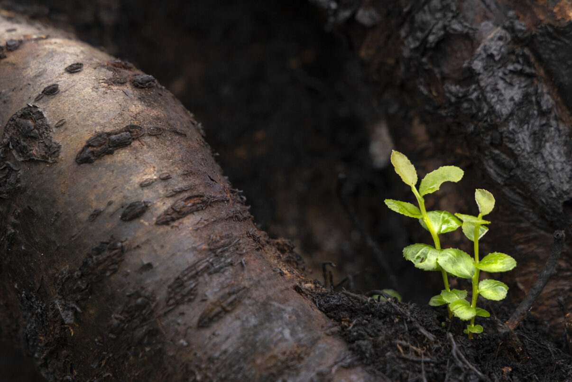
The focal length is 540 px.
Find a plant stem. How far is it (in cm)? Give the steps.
Pixel: (434, 239)
Edge pixels: (413, 185), (452, 316)
Size in pixels = sqrt((452 - 413)**2 + (316 - 185)**2) = 137 px
Physical size ~ 5.4 cm
Distance = focal length * physical size / size in pixels = 540 * 5.4 / 137 = 21.3 cm
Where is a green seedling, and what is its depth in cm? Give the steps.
Pixel: (452, 256)
Edge pixels: (400, 153), (481, 331)
Size in pixels = sqrt((481 - 400)**2 + (331 - 153)**2) = 196 px
Physical size ~ 7.7 cm
Distance = focal length * physical size / size in pixels = 540 * 7.7 / 196 = 21.2 cm
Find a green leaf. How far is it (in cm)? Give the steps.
Pixel: (496, 263)
Edge pixels: (475, 264), (516, 262)
Size in pixels = sqrt((516 - 475)**2 + (264 - 262)**2) = 41 px
Physical size ~ 1.6 cm
Distance = focal length * physical size / size in pixels = 540 * 1.6 / 41 = 21.1 cm
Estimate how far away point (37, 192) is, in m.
0.217
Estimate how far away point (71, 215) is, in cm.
21.0
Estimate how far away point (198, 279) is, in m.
0.201
